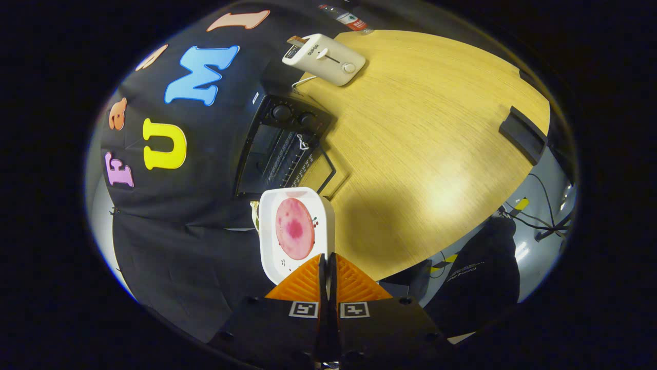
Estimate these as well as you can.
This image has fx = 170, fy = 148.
Q: depth from camera for pixel 438,244
I need it in mm. A rough figure will do.
A: 199 millimetres.
Q: distance between pixel 352,104 and pixel 355,236? I need it in mm. A rough figure will do.
A: Estimated: 356 millimetres.
Q: Give an estimate of the distance between pixel 431,91 and pixel 343,137. I need it in mm. A rough figure will do.
A: About 241 millimetres, straight-line.
